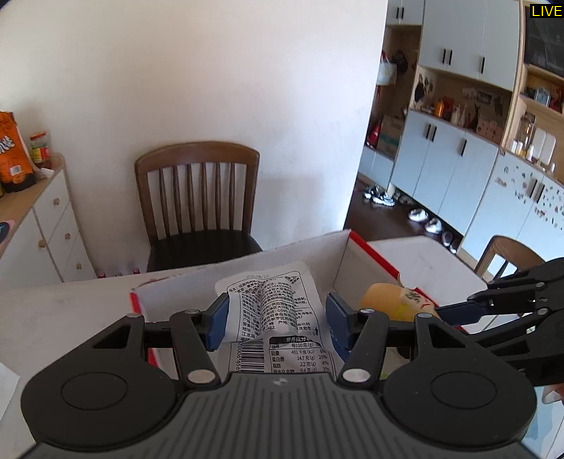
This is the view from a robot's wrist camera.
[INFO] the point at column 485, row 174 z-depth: 1.5 metres.
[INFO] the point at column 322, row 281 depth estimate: 0.4 metres.
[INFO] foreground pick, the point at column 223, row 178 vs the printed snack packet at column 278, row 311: The printed snack packet at column 278, row 311.
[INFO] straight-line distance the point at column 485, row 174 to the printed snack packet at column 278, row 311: 2.1 metres.
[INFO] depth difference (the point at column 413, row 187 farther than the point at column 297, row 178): 1.1 metres.
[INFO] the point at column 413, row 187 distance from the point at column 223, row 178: 1.9 metres.
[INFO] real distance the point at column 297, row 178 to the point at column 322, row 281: 0.8 metres.
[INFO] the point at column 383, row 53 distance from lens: 2.2 metres.
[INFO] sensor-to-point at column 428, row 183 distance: 2.1 metres.
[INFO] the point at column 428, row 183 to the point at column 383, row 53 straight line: 1.5 metres.
